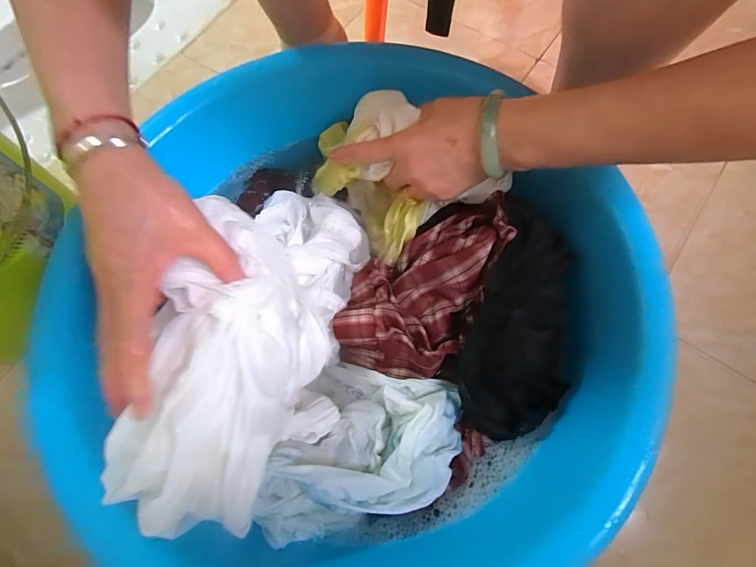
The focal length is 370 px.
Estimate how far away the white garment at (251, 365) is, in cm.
31.5
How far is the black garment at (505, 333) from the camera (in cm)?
32.6
